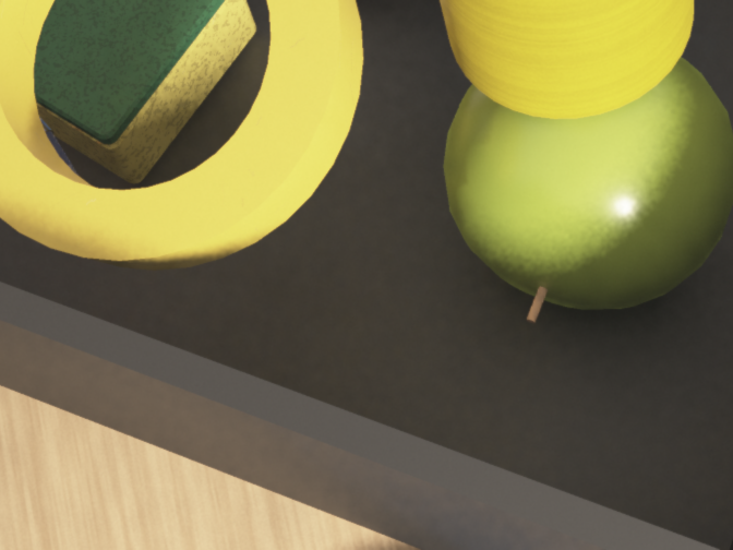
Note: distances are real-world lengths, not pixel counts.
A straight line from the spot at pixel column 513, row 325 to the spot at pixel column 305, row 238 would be 7 centimeters long.
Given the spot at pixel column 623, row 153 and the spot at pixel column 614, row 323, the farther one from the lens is the spot at pixel column 614, row 323.
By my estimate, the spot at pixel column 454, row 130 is 41 centimeters from the camera.
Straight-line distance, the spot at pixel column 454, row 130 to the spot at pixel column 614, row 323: 8 centimeters.
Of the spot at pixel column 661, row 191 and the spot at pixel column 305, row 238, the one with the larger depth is the spot at pixel column 305, row 238.
